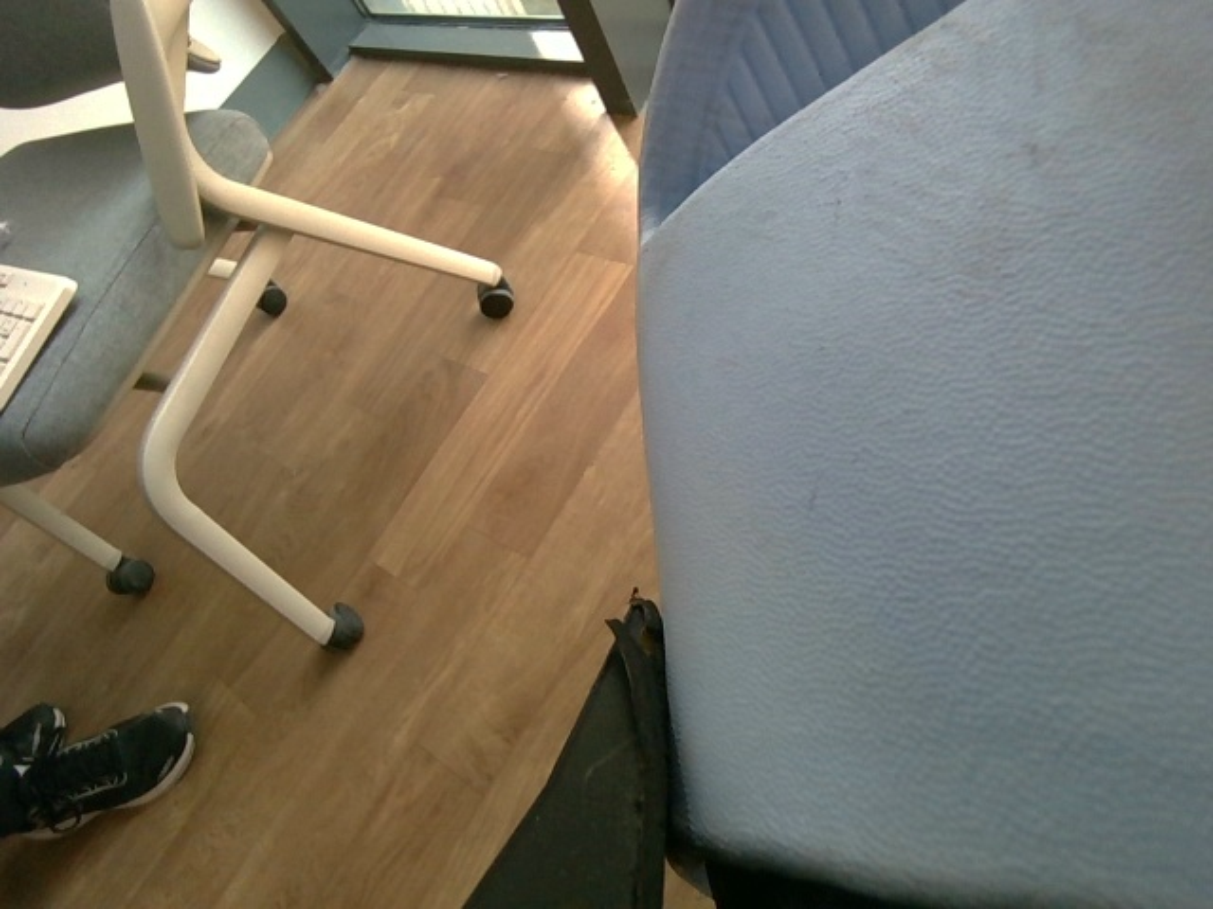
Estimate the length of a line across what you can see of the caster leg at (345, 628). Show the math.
Physical size ≈ 5.1 cm
Endpoints: (342, 651), (349, 606)
Size in the image = sqrt((349 - 342)^2 + (651 - 606)^2) = 46 px
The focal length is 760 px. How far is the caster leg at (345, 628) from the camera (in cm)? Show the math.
Depth = focal length * physical size / size in the image = 760 * 5.1 / 46 = 84.3 cm
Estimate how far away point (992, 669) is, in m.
0.062
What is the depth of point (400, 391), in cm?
107.1
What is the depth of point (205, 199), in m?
0.636
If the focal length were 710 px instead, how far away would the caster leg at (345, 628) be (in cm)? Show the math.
Depth = focal length * physical size / size in the image = 710 * 5.1 / 46 = 78.7 cm
